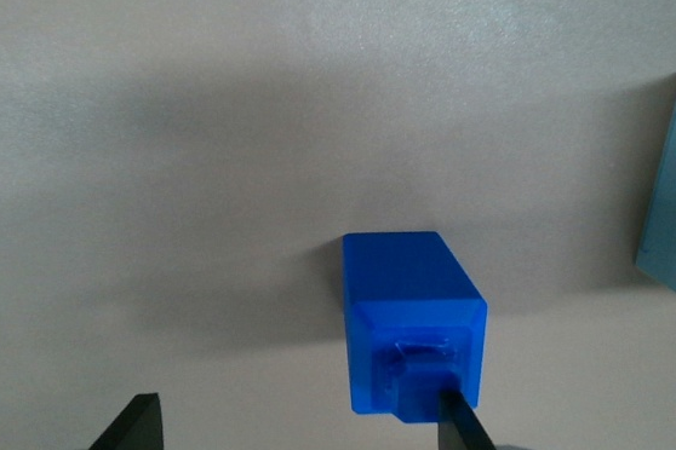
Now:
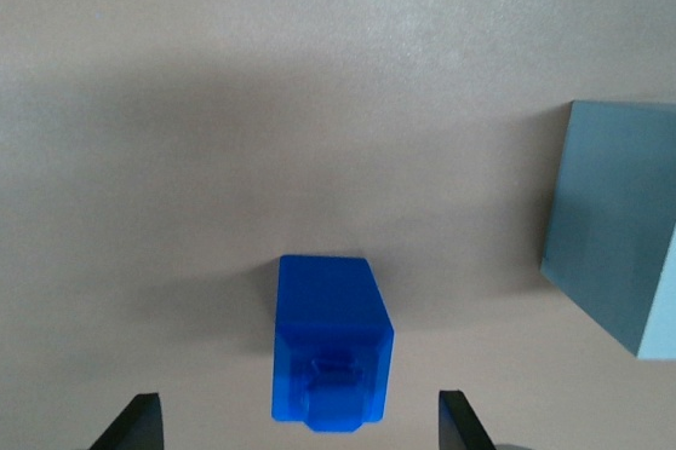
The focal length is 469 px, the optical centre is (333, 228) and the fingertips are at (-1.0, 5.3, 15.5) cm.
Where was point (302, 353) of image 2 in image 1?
[383, 335]
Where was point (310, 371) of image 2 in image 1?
[395, 355]
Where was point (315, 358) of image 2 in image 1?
[399, 340]
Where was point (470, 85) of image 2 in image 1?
[565, 53]
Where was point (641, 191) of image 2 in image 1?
out of view
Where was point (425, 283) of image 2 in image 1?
[506, 275]
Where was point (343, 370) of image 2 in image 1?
[433, 352]
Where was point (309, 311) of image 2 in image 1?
[386, 289]
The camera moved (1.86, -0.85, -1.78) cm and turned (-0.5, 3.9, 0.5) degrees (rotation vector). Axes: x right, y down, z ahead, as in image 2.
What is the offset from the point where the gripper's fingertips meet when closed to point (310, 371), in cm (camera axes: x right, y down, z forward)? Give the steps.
Match in image 1: (395, 355)
Lens distortion: small
Without the rotation = (395, 355) rotated by (0.5, -3.9, -0.5) degrees = (364, 349)
Disparity in x = 364 - 310 = 54 px
Pixels from centre = 364 - 333 = 31 px
Depth = (focal length * move right - pixels from centre * move ahead) / disparity = (469 * 1.86 - 31 * (-1.78)) / 54 = (872.34 - (-55.18)) / 54 = 927.52 / 54 = 17.2 cm
Right of the camera = (x - centre x) * depth / focal length = (310 - 333) * 17.2 / 469 = -0.8 cm
Down from the camera = (y - centre y) * depth / focal length = (371 - 228) * 17.2 / 469 = 5.2 cm
Offset = (right, down, depth) - fingertips = (-0.8, 5.2, 17.2) - (-1.0, 5.3, 15.5) = (0.2, -0.1, 1.7) cm
Between the fingers? no
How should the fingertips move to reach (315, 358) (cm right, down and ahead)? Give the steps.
Match in image 1: (399, 340)
Lens distortion: small
Without the rotation = (399, 340) rotated by (0.5, -3.9, -0.5) degrees = (368, 334)
Disparity in x = 368 - 315 = 53 px
Pixels from centre = 368 - 333 = 35 px
Depth = (focal length * move right - pixels from centre * move ahead) / disparity = (469 * 1.86 - 35 * (-1.78)) / 53 = (872.34 - (-62.3)) / 53 = 934.64 / 53 = 17.6 cm
Right of the camera = (x - centre x) * depth / focal length = (315 - 333) * 17.6 / 469 = -0.7 cm
Down from the camera = (y - centre y) * depth / focal length = (358 - 228) * 17.6 / 469 = 4.9 cm
Offset = (right, down, depth) - fingertips = (-0.7, 4.9, 17.6) - (-1.0, 5.3, 15.5) = (0.3, -0.4, 2.1) cm
Between the fingers? no
